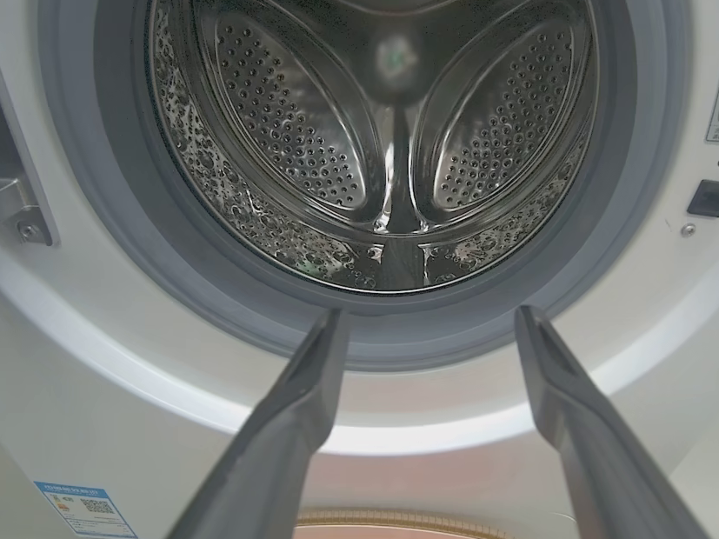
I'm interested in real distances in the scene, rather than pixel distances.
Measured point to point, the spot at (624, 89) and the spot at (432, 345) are 208 millimeters apart.
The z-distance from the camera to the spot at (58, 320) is 309 millimeters.
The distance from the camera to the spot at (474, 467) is 375 millimeters.
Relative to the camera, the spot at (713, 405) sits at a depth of 293 millimeters.
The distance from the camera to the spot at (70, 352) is 323 millimeters.
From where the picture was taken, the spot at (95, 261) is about 294 millimeters away.
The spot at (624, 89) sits 203 millimeters from the camera.
